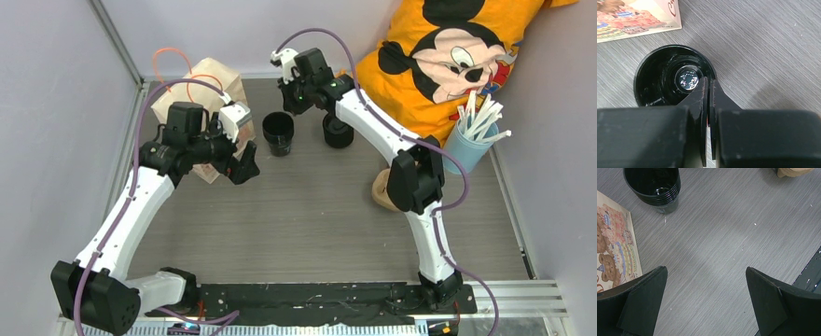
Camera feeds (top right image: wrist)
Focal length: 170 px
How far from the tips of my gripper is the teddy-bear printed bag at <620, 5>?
Looks like 134 millimetres.
